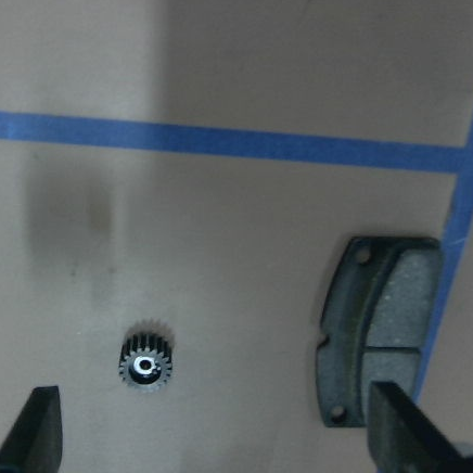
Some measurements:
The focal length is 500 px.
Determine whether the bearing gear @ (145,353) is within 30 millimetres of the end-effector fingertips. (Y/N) N
